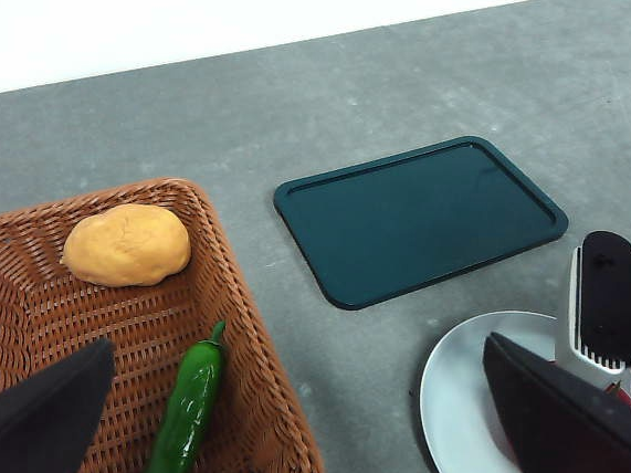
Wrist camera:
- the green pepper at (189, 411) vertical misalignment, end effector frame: Down by 6.1 inches.
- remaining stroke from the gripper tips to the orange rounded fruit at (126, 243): 9.9 inches.
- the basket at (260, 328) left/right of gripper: Left.
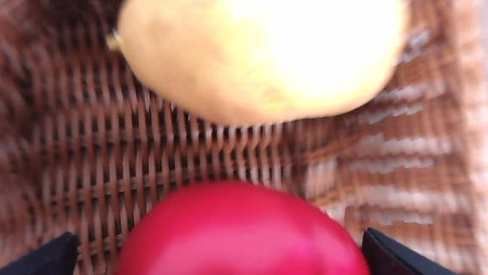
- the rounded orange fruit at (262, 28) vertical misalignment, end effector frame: Up by 2.5 inches.
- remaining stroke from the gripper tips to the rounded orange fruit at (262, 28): 0.3 inches.
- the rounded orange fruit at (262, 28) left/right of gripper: Right.
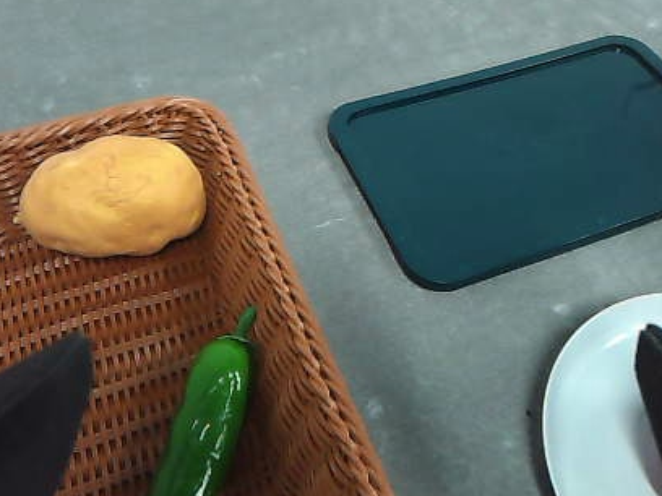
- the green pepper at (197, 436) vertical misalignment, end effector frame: Down by 6.1 inches.
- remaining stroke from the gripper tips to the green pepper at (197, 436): 6.4 inches.
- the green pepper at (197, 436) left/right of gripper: Left.
